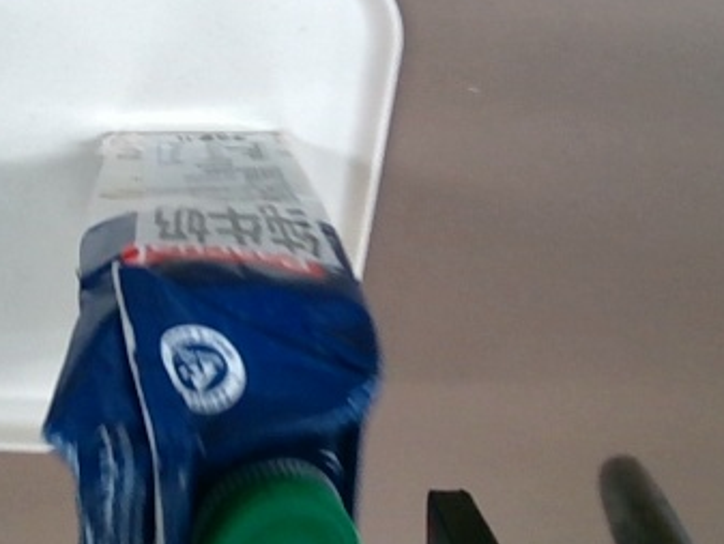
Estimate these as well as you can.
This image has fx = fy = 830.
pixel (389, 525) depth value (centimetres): 42.7
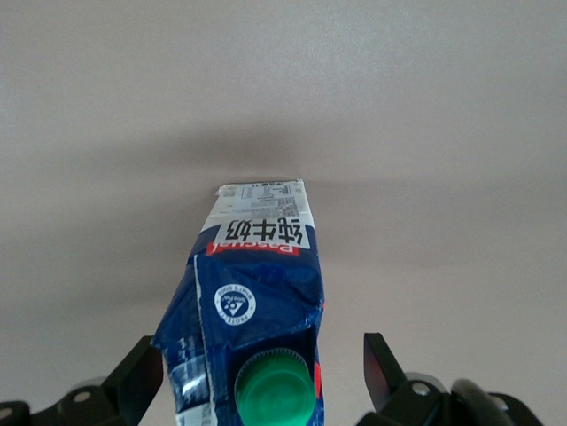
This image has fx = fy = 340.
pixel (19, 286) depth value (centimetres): 33.3
